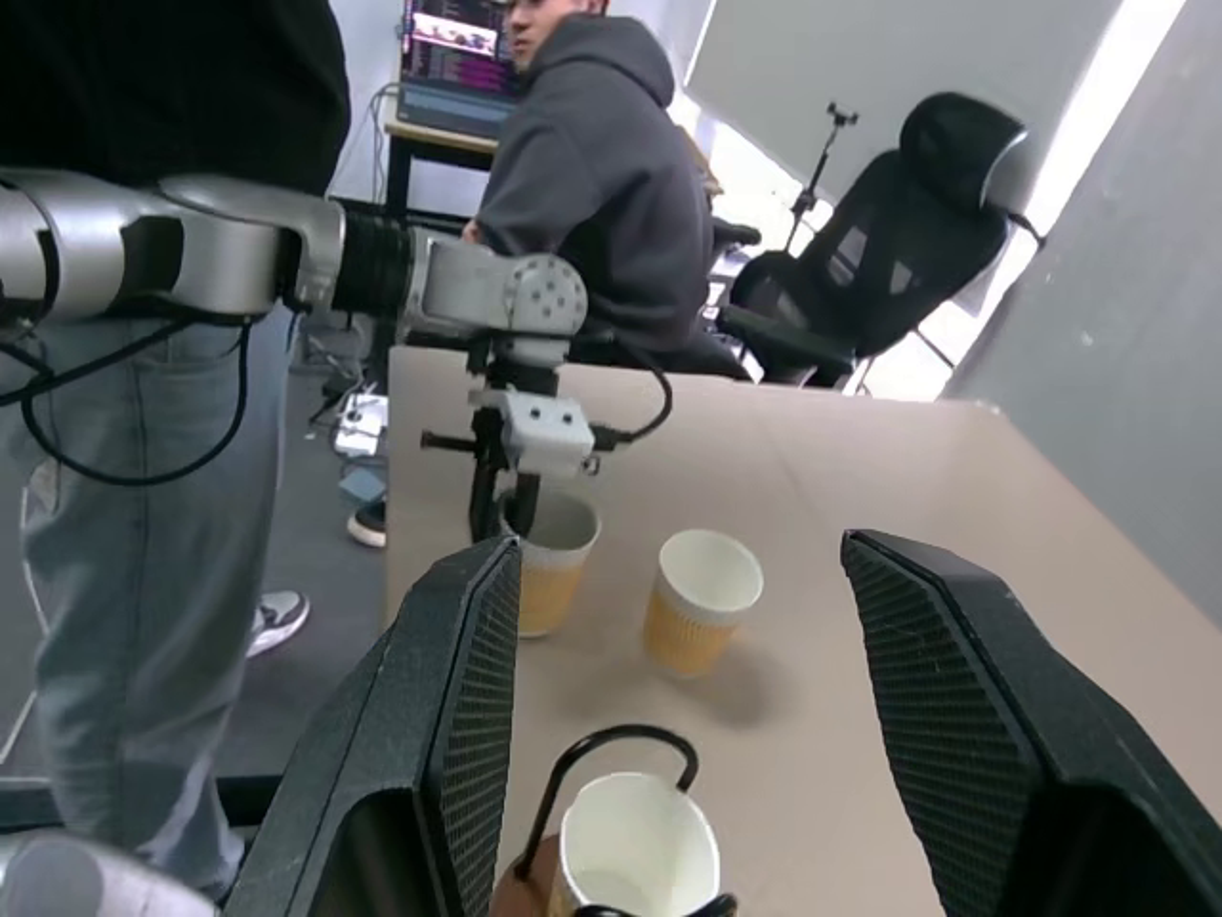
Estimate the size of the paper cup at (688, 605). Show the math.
Physical size ~ 9.6 cm
Opposite edges: (654, 657), (733, 539)
Size in pixels = sqrt((733 - 654)**2 + (657 - 539)**2) = 142 px
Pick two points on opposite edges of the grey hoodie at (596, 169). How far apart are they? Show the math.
Physical size ~ 31.4 cm
Opposite edges: (502, 141), (707, 203)
Size in pixels = sqrt((707 - 502)**2 + (203 - 141)**2) = 214 px
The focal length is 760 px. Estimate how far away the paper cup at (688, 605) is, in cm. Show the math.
Distance from the camera = focal length * physical size / size in pixels = 760 * 9.6 / 142 = 51.4 cm
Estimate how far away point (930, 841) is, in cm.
8.1
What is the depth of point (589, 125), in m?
0.99
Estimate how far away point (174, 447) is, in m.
0.60
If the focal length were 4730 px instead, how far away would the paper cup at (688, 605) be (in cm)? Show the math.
Distance from the camera = focal length * physical size / size in pixels = 4730 * 9.6 / 142 = 319.8 cm
